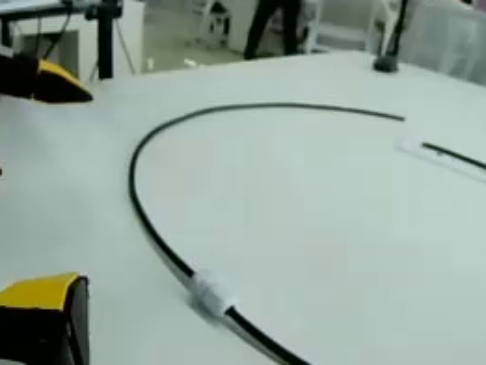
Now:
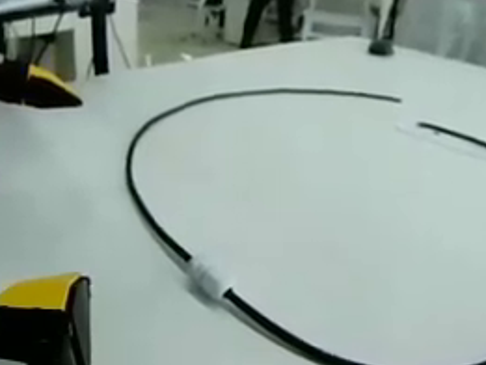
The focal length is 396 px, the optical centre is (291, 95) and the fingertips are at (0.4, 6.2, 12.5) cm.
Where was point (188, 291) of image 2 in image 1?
[190, 306]
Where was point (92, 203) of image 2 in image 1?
[94, 209]
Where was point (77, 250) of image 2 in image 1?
[77, 253]
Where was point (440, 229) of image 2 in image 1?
[440, 252]
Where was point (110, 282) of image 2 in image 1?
[110, 291]
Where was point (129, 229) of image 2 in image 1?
[131, 239]
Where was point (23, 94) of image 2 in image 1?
[32, 88]
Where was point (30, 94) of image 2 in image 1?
[40, 89]
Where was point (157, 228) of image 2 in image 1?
[159, 240]
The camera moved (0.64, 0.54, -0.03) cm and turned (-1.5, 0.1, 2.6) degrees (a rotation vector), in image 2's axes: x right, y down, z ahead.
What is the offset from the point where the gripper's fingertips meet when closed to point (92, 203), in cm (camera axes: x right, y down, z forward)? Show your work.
Same point in image 1: (94, 209)
Lens distortion: too large to triangulate
Depth by eye ≈ 30.0 cm
Right of the camera ≈ -17.1 cm
Down from the camera ≈ 9.3 cm
From the fingertips = (right, down, depth) - fingertips = (-17.1, 9.3, 30.0) - (0.4, 6.2, 12.5) = (-17.5, 3.1, 17.5) cm
Would the fingertips close on that exact spot? no
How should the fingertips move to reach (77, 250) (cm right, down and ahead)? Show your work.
Same point in image 1: (77, 253)
Lens distortion: too large to triangulate
Depth by eye ≈ 24.2 cm
Right of the camera ≈ -15.6 cm
Down from the camera ≈ 11.3 cm
From the fingertips = (right, down, depth) - fingertips = (-15.6, 11.3, 24.2) - (0.4, 6.2, 12.5) = (-16.0, 5.1, 11.7) cm
Would the fingertips close on that exact spot? no
